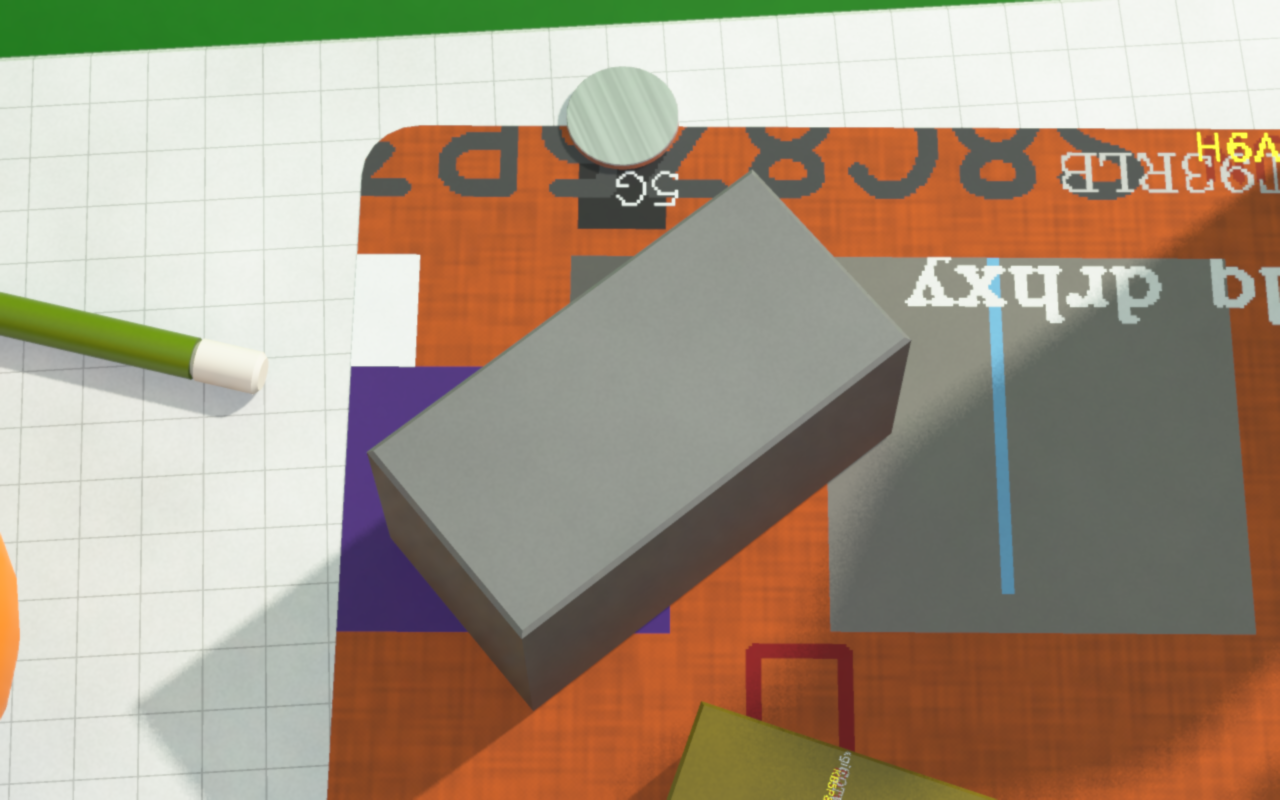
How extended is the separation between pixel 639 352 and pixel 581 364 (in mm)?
11

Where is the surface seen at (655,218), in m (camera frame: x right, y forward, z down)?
(0.003, 0.535, -0.036)

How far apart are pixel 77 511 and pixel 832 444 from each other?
0.145 meters

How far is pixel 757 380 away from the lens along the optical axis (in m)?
0.471

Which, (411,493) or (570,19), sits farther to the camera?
(570,19)

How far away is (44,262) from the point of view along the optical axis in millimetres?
532

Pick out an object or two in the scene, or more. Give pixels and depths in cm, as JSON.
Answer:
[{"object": "coin", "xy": [622, 117], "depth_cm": 54.1}]

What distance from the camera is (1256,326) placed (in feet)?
1.721

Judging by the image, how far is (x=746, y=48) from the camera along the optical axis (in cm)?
55.0

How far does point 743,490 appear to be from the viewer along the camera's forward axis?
47.6cm

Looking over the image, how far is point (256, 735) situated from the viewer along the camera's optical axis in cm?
49.4

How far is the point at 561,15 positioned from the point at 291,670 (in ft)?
1.827

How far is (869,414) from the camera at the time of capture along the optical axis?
0.494 m

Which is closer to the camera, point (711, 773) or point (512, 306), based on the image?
point (711, 773)

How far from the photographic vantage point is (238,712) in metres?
0.496

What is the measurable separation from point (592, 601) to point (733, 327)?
0.180 ft

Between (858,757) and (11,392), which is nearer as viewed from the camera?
(858,757)

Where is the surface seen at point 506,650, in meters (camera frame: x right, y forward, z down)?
(-0.024, 0.476, 0.045)
